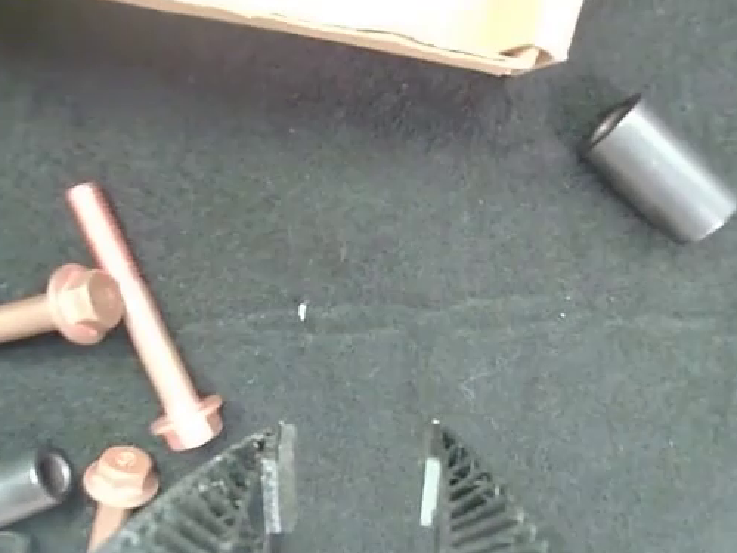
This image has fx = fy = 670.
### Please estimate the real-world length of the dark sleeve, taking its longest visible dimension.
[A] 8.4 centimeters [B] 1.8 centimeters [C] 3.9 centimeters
C

